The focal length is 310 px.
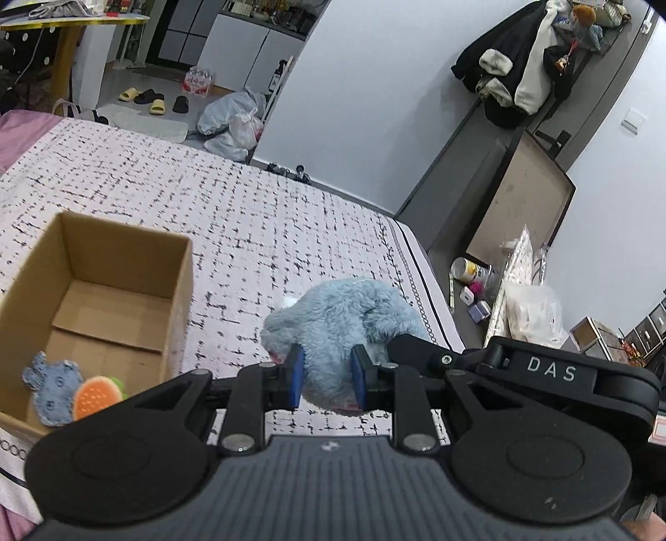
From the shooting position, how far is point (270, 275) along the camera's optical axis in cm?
43.9

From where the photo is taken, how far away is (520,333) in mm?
591

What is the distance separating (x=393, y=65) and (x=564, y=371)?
1.54 meters

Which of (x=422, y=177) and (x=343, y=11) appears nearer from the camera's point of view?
(x=343, y=11)

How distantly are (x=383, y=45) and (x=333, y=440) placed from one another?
1558 mm

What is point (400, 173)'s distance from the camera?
1627 mm

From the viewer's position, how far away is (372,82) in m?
1.26

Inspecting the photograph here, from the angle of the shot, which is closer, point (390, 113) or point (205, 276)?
point (205, 276)

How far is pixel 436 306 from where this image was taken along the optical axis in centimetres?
56.8

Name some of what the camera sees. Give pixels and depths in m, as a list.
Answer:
- cardboard box [103, 299]: 0.267 m
- bed [249, 232]: 0.477 m

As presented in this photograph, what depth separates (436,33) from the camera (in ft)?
3.47

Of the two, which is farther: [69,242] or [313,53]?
[313,53]

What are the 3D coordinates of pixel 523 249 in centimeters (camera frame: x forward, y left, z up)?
(67.8, -49.4, 7.3)

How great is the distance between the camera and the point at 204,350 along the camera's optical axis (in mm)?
302

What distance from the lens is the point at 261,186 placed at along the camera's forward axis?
0.59 meters

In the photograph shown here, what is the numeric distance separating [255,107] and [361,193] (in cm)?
76.7

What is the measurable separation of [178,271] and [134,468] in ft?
0.87

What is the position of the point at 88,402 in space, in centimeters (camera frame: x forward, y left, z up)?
(17.2, 18.7, -9.7)
